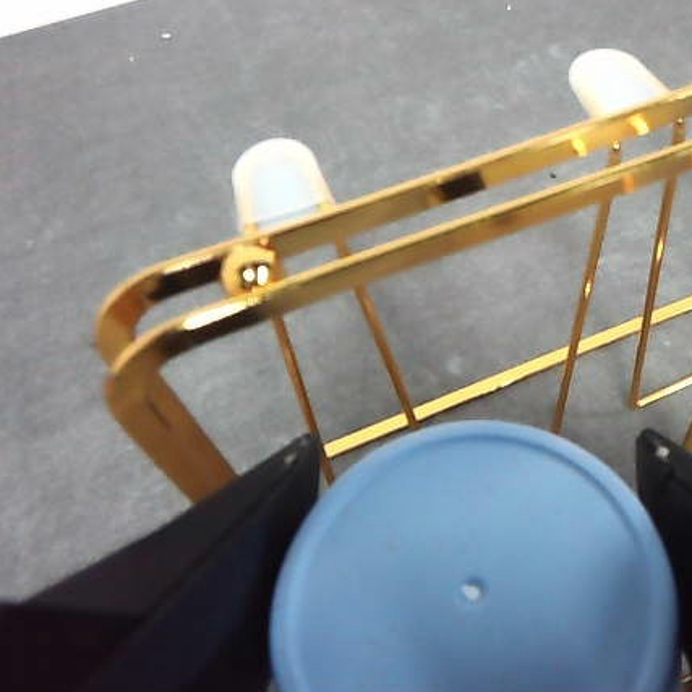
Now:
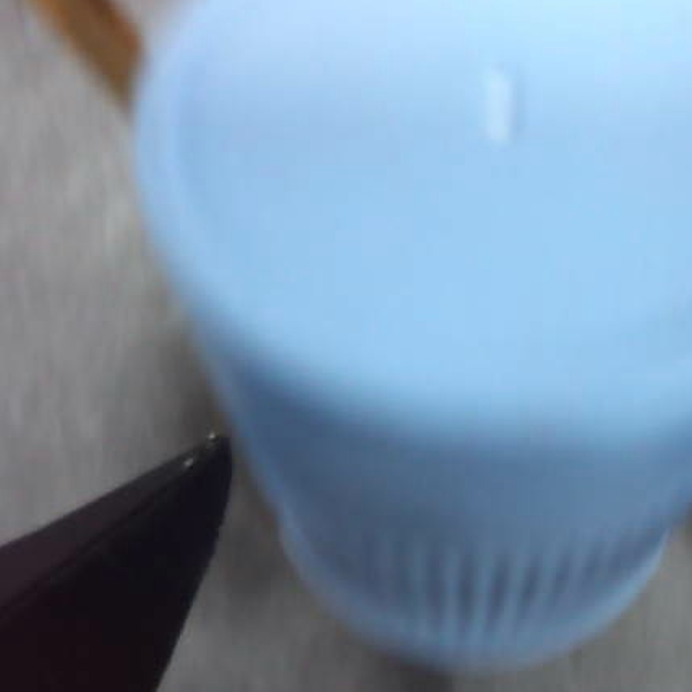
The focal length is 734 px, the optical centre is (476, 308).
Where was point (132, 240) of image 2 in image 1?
hidden
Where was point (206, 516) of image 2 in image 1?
on the gripper
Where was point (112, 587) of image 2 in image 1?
on the gripper
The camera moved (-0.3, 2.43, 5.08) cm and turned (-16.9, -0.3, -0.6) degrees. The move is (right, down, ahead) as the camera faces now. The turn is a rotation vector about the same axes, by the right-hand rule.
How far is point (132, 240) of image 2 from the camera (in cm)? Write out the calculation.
Same point in image 1: hidden, so can't triangulate
Depth ≈ 23.0 cm
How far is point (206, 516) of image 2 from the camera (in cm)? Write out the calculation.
Same point in image 1: it moves with the camera, so can't triangulate
Depth ≈ 12.0 cm
